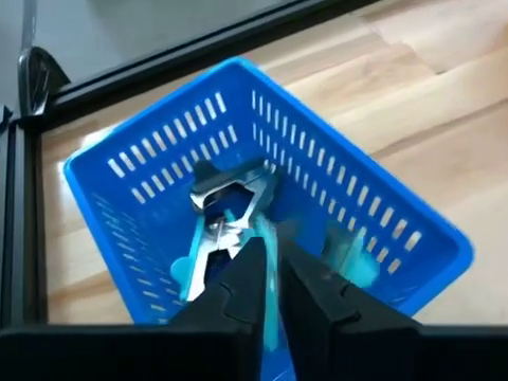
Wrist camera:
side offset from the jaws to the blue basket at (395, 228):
5.3 cm to the right
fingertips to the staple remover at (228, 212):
6.9 cm
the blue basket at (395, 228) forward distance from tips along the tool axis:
2.9 cm
